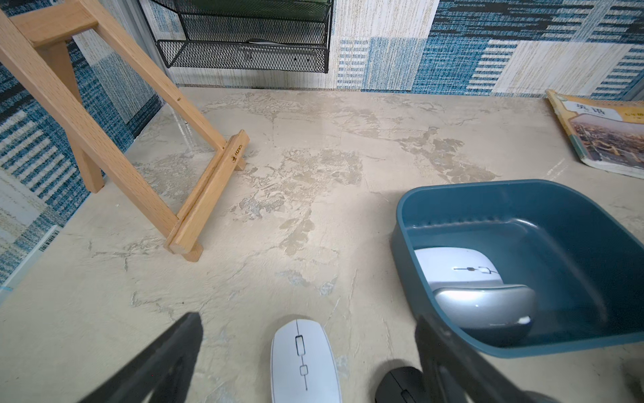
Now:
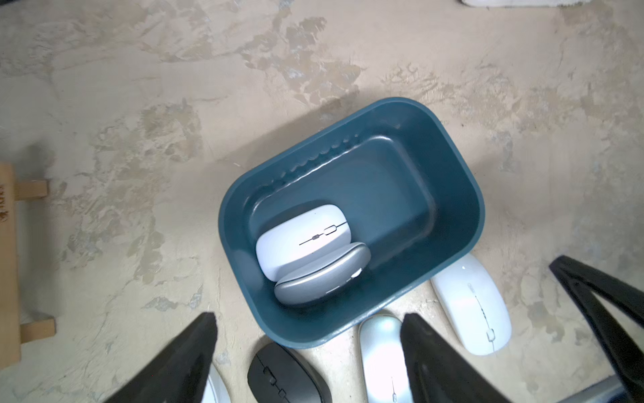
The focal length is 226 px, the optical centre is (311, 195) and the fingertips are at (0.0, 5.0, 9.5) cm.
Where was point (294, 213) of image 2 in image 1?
[445, 246]
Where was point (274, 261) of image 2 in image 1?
[431, 271]
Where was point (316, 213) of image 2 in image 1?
[468, 251]
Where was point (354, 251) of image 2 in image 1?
[519, 288]
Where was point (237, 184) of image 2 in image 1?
[413, 191]
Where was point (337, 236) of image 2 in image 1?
[492, 279]
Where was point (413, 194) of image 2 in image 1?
[570, 283]
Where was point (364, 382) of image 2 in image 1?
out of view
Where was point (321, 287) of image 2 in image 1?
[484, 312]
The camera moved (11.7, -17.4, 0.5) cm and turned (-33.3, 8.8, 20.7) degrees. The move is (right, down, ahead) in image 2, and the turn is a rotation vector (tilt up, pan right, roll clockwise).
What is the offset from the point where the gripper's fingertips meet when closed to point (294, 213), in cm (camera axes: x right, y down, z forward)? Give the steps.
Match in image 1: (445, 246)
Lens distortion: small
With the camera's turn undone = (445, 246) rotated by (33.3, -8.8, -20.7) degrees = (397, 67)
Shift in y = 67 - 213 = -146 px
Pixels from centre = 67 - 195 = -128 px
Depth = (focal length * move down - pixels from centre * move ahead) / shift = (226 * (-17.4) - (-128) * 0.5) / (-146) = (-3932.4 - (-64)) / (-146) = -3868.4 / (-146) = 26.5 cm
Right of the camera = (x - centre x) * depth / focal length = (294 - 311) * 26.5 / 226 = -2.0 cm
Down from the camera = (y - centre y) * depth / focal length = (213 - 195) * 26.5 / 226 = 2.1 cm
From the fingertips = (right, down, depth) - fingertips = (-2.0, 2.1, 26.5) - (0.0, 5.0, 9.5) = (-2.0, -2.9, 17.0) cm
If I closed now, would that point be between the fingertips? no
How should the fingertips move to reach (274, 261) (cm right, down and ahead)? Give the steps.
Match in image 1: (431, 271)
Lens distortion: small
With the camera's turn undone = (431, 271) rotated by (33.3, -8.8, -20.7) degrees = (387, 98)
Shift in y = 98 - 261 = -163 px
Pixels from centre = 98 - 195 = -97 px
Depth = (focal length * move down - pixels from centre * move ahead) / shift = (226 * (-17.4) - (-97) * 0.5) / (-163) = (-3932.4 - (-48.5)) / (-163) = -3883.9 / (-163) = 23.8 cm
Right of the camera ~ -3.9 cm
Down from the camera ~ 6.5 cm
From the fingertips = (right, down, depth) - fingertips = (-3.9, 6.5, 23.8) - (0.0, 5.0, 9.5) = (-3.9, 1.5, 14.3) cm
If I closed now, would that point be between the fingertips? no
